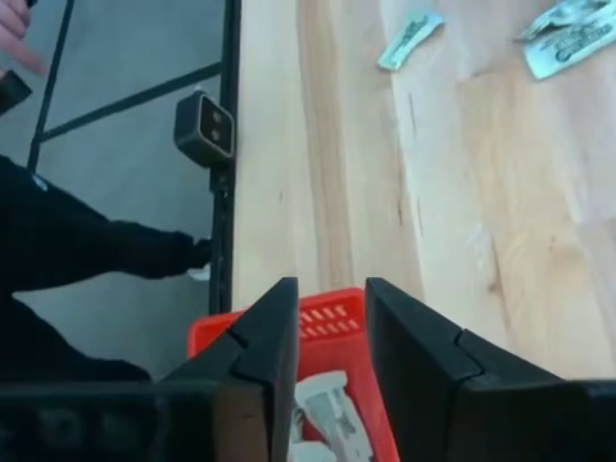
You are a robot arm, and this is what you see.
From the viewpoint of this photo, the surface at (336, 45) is 36.3 cm away.
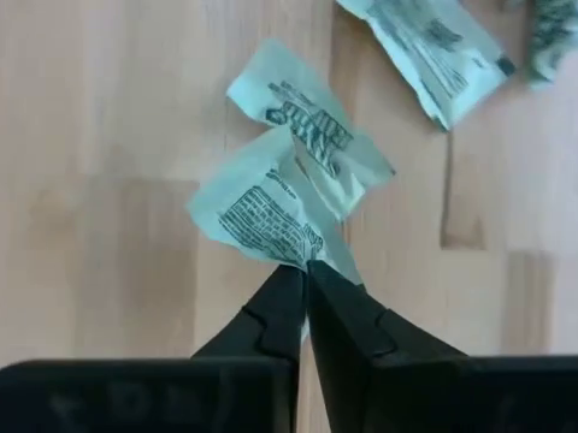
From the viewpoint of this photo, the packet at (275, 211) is 13.0 cm away.
